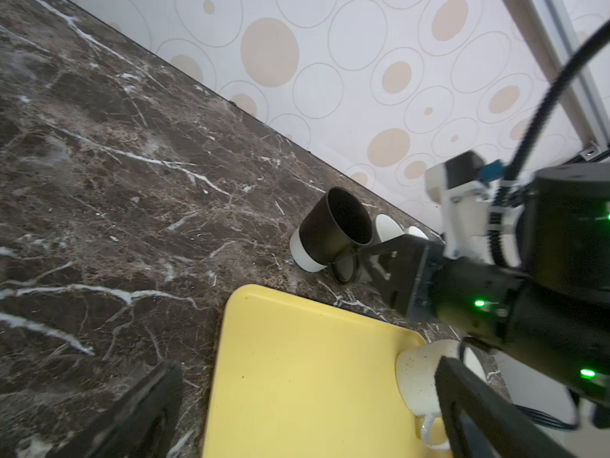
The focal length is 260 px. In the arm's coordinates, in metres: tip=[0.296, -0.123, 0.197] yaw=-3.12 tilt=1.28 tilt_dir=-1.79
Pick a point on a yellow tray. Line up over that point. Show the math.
Yellow tray: at (302, 376)
Where the gripper would land: (162, 432)
Offset right in the image ≈ 0.133 m
Offset up in the image ≈ 0.055 m
Image right, in the arm's axes = (cos(yaw), sin(yaw)) = (cos(-3.12), sin(-3.12)) = (-1.000, -0.022)
Image up, in the arm's axes = (-sin(yaw), cos(yaw)) = (0.022, -1.000)
Move = offset right × image right + offset up × image up = 0.133 × (-1.000, -0.022) + 0.055 × (0.022, -1.000) = (-0.132, -0.058) m
Goal = tip + move = (0.296, -0.123) + (-0.132, -0.058) = (0.164, -0.181) m
Distance to move = √((-0.132)² + (-0.058)²) = 0.144 m
Already lined up (within 0.02 m)? 0.144 ≥ 0.02, so no
